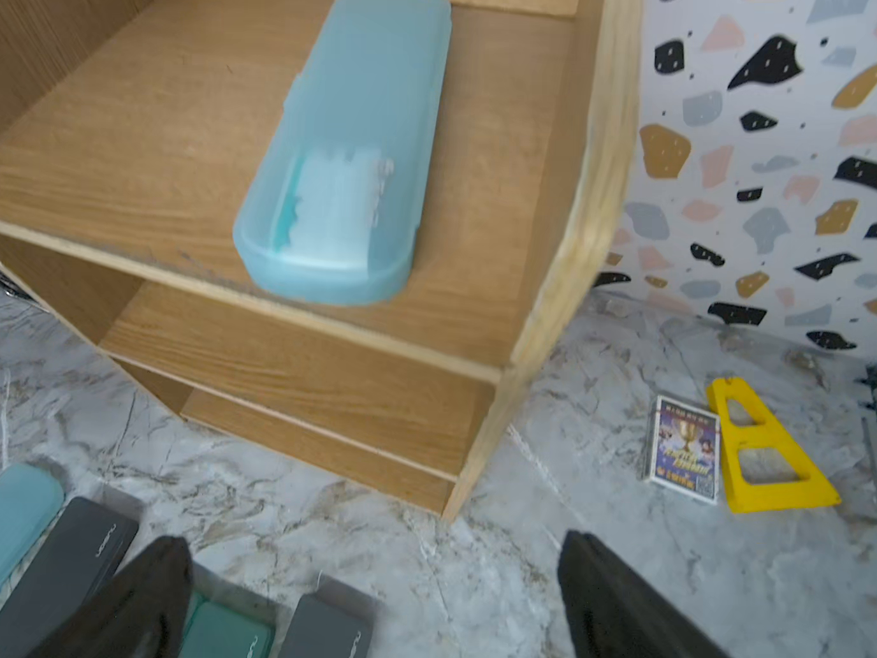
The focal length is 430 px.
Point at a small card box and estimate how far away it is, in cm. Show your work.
Pixel: (684, 449)
Edge pixels: (679, 492), (691, 404)
Size in the image = √((691 - 679)² + (492 - 404)²) = 89 px
Real size ≈ 8.9 cm
Distance from the camera = focal length · real size / size in the image = 430 · 8.9 / 89 = 43.0 cm
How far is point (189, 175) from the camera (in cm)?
22.3
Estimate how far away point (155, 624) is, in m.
0.083
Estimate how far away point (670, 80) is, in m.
0.376
